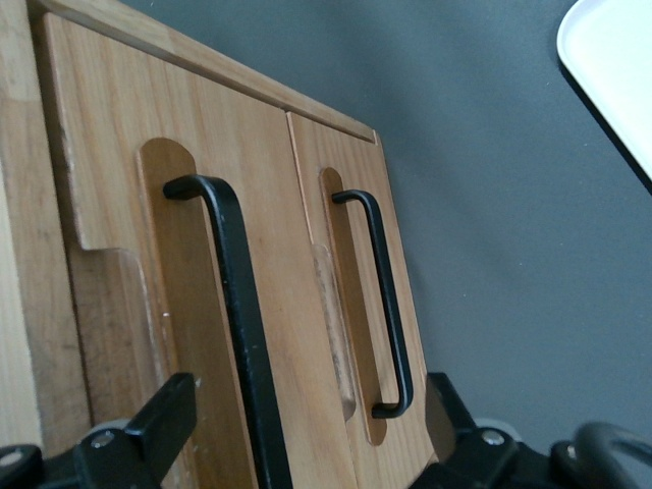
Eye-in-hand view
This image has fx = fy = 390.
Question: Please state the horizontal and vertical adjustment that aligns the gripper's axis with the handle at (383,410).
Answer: It's 4.7 centimetres right and 8.1 centimetres down.

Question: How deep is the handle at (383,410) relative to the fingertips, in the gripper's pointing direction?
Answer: 11.8 centimetres more.

